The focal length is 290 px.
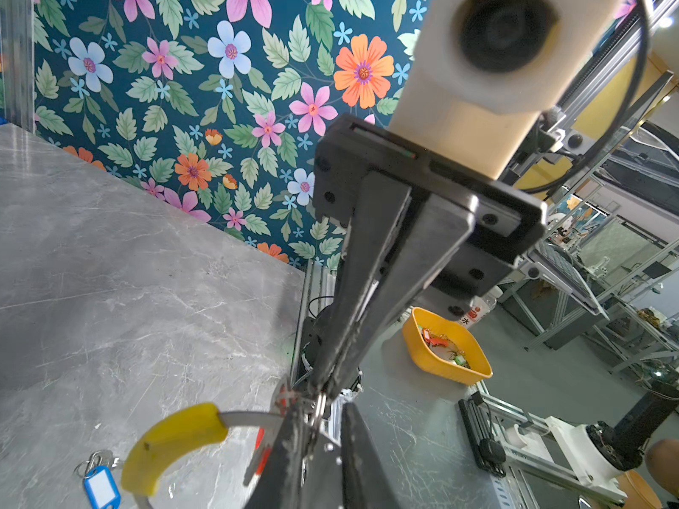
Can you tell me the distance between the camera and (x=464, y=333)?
865mm

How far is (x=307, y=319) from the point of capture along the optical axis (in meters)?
0.629

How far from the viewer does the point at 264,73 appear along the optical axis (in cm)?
58.8

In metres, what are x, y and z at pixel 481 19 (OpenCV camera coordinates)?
(0.032, -0.050, 0.067)

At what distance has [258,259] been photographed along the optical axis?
693 millimetres

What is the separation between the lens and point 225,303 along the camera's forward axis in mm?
546

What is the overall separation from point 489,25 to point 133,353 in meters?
0.503

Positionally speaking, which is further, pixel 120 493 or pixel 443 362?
pixel 443 362

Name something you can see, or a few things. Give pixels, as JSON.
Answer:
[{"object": "yellow bin", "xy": [446, 352]}, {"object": "keyring", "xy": [102, 488]}]

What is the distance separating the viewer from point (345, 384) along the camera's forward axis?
0.099 metres

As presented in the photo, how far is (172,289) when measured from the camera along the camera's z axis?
50.5 centimetres

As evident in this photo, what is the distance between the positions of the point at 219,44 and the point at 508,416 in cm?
107.0

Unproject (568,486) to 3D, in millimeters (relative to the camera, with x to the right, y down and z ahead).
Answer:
(559, 532, 722)

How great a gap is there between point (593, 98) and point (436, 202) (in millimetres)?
717

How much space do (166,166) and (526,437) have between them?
3.701ft

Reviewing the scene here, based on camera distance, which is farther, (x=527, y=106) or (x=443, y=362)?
(x=443, y=362)

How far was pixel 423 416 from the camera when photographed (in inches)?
24.47

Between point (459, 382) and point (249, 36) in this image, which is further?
point (459, 382)
